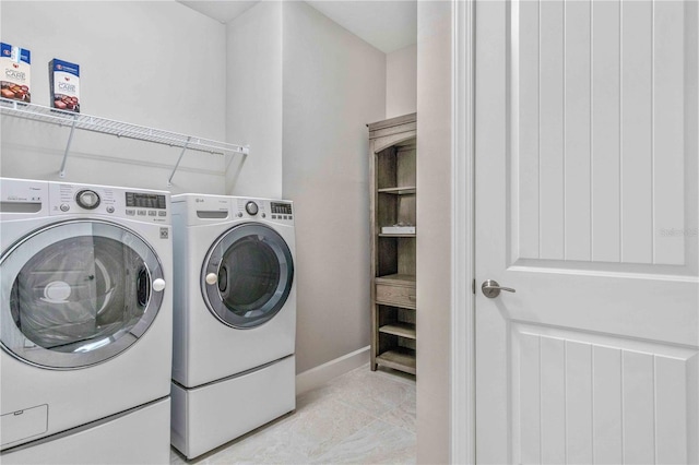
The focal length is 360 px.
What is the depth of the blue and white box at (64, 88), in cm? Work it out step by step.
Edges: (64, 60), (64, 111)
Real size ≈ 23.5 cm
Size in pixels = 111 − 60 = 51 px
Distance from the camera = focal length × real size ÷ size in pixels = 360 × 23.5 ÷ 51 = 165.9 cm
